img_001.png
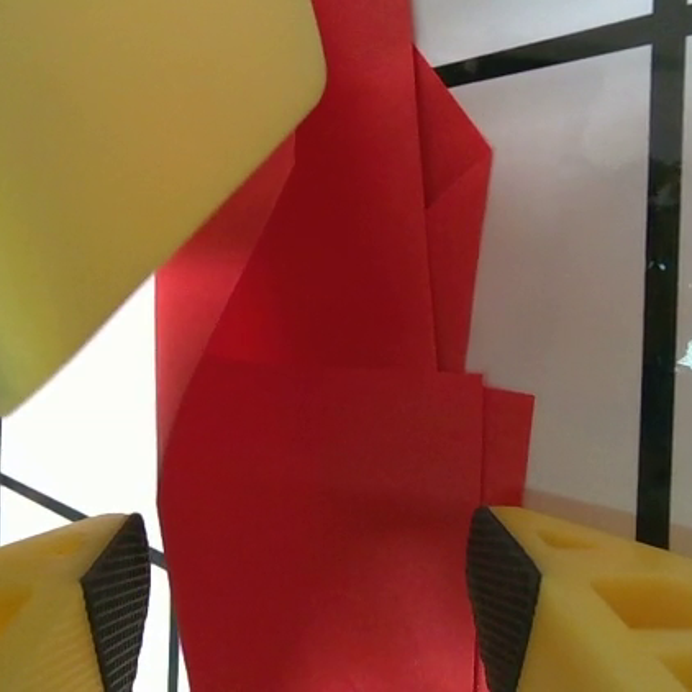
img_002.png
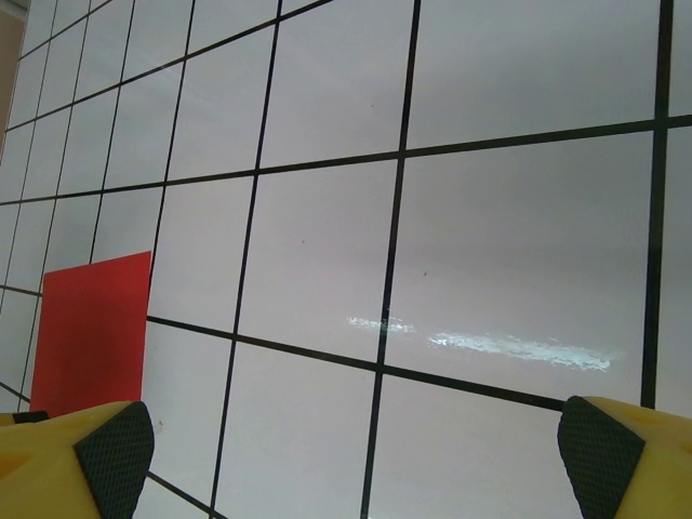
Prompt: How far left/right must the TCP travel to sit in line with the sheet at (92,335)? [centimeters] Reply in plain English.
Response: It's 21.3 centimetres to the left.

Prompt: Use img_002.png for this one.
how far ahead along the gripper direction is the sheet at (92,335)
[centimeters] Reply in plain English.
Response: 21.9 centimetres forward.

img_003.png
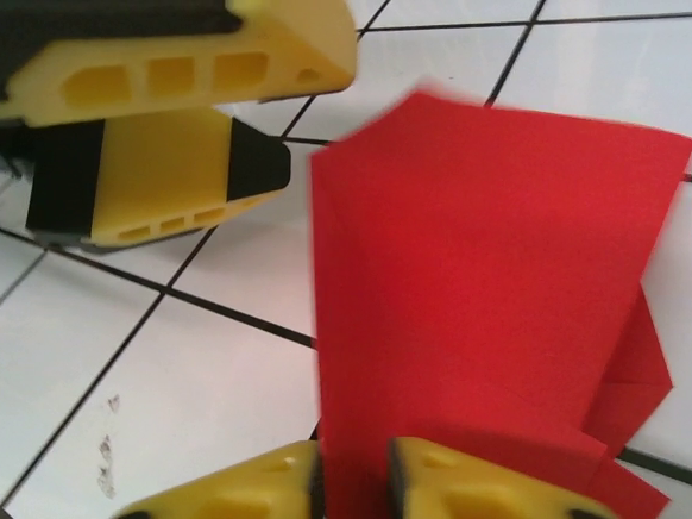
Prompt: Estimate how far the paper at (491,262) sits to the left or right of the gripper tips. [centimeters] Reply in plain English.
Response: 4.4 centimetres to the right.

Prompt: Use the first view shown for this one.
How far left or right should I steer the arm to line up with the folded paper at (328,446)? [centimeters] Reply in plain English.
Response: Just about 0.4 centimetres to the right.

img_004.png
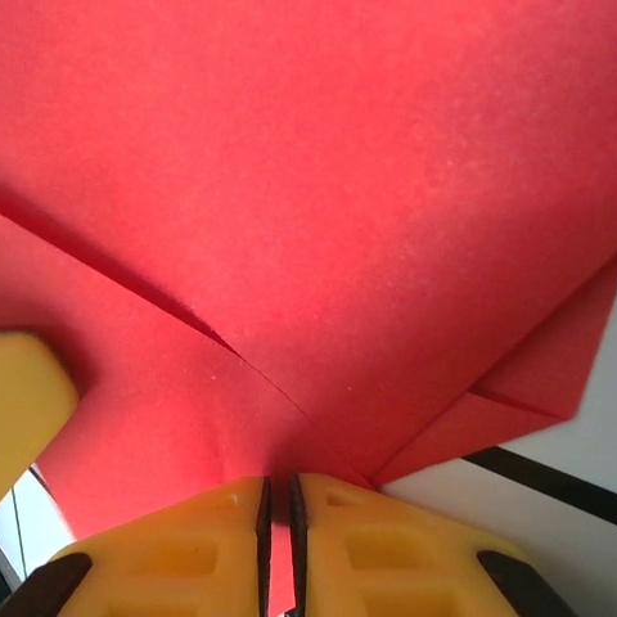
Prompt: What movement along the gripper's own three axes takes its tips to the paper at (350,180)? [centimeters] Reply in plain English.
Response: I'd say 0.8 centimetres to the right, 5.8 centimetres up and 0.2 centimetres forward.

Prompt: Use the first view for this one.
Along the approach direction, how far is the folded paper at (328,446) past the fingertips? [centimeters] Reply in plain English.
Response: Close to 2.2 centimetres.

